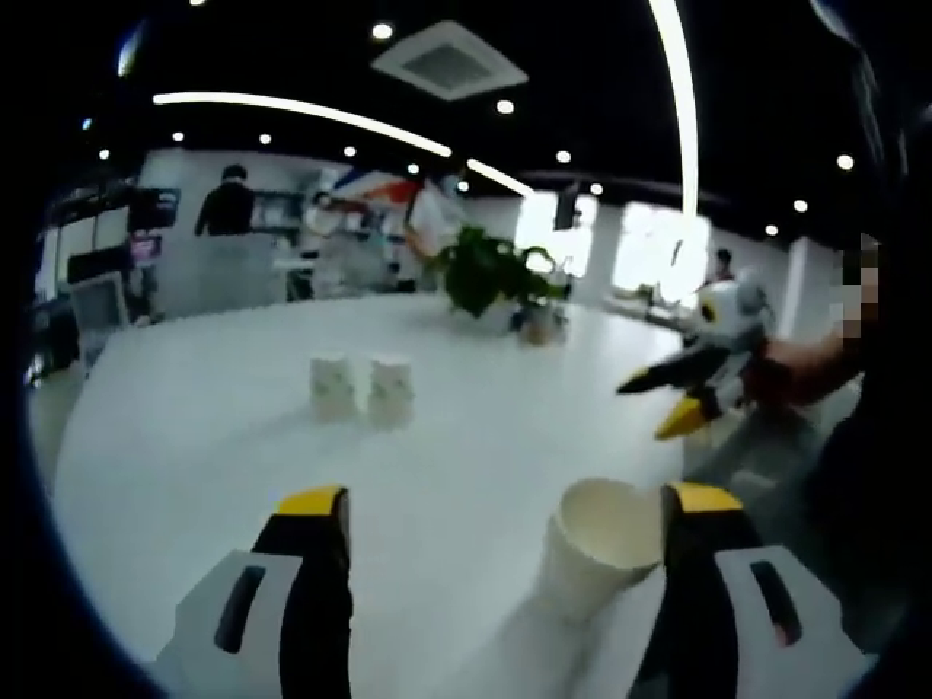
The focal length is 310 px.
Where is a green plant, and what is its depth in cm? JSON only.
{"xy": [484, 268], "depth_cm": 75.6}
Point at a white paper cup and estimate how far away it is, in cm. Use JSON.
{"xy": [622, 520], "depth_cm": 15.9}
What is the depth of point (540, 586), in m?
0.176
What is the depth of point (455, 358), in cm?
65.4
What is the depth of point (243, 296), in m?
0.768
